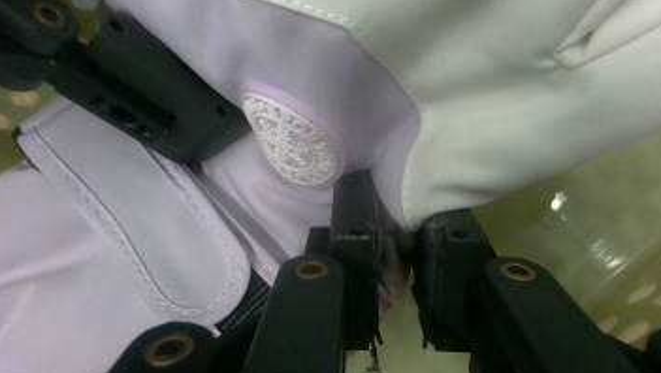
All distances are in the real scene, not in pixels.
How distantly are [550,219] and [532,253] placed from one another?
15 mm

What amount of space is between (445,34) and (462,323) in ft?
0.175

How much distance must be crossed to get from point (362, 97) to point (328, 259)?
3.1cm

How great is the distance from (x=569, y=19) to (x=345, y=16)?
1.40 inches

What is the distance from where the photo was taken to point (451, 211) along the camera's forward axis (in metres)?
0.084

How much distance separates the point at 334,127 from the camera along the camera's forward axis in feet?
0.269

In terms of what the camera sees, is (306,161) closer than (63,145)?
Yes

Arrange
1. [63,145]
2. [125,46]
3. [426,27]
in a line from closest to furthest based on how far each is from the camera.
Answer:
[426,27]
[125,46]
[63,145]

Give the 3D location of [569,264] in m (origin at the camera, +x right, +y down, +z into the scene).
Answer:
(0.084, 0.028, 0.140)

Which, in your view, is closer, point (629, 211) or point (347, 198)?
point (347, 198)

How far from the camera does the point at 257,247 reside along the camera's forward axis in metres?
0.095

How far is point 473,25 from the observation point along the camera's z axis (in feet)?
0.220

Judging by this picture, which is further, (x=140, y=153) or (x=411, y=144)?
(x=140, y=153)

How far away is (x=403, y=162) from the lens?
82 mm

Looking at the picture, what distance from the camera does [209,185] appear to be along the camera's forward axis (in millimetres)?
99

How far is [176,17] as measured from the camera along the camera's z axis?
0.271 feet

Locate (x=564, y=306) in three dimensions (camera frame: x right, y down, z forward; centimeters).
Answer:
(3.5, 1.8, 6.0)

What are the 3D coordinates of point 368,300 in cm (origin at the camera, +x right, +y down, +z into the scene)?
(0.7, 2.1, 7.6)

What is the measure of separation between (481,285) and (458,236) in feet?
0.034

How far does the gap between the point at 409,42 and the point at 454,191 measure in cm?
3.1

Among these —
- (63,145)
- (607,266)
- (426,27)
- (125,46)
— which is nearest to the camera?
(426,27)

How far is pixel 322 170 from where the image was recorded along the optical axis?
0.291 feet

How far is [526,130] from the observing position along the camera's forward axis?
0.237 feet
